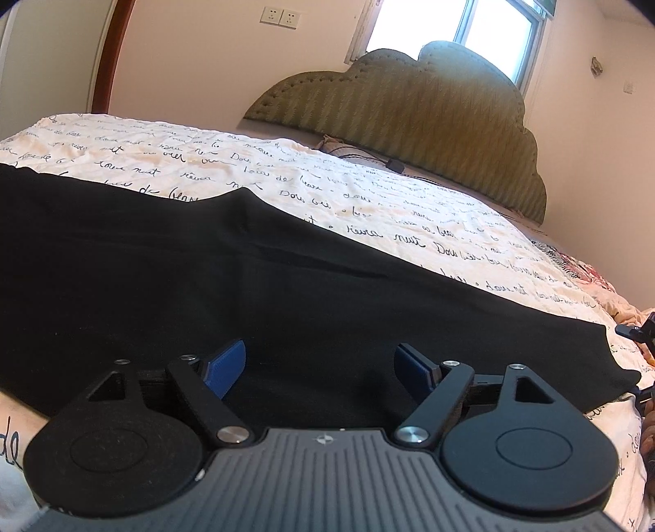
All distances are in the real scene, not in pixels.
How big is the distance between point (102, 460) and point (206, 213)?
21.2cm

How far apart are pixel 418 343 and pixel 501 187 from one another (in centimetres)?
191.5

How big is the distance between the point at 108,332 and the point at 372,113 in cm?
146.4

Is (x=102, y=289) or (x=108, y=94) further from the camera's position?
(x=108, y=94)

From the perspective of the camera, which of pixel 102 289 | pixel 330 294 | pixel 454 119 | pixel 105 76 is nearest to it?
pixel 102 289

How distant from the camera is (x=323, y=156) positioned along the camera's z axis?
2.128ft

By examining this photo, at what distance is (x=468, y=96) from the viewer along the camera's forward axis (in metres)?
1.292

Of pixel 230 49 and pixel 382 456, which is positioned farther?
pixel 230 49

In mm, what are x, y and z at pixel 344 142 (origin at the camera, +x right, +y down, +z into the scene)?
(108, -629, 1363)

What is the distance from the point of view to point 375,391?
0.147 meters

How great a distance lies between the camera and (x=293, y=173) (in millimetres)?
435

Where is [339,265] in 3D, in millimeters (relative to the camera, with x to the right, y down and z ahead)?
(13, -7, 233)

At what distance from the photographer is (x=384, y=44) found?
117.6 cm

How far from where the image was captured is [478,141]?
4.772ft

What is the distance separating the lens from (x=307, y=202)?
35.0 cm

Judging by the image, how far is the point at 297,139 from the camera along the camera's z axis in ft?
4.399

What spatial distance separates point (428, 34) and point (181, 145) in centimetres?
150.9

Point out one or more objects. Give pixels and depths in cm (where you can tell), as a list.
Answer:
- plug (392, 165)
- cream bedcover (368, 205): 41.6 cm
- window (471, 24)
- olive padded headboard (409, 106): 130.0 cm
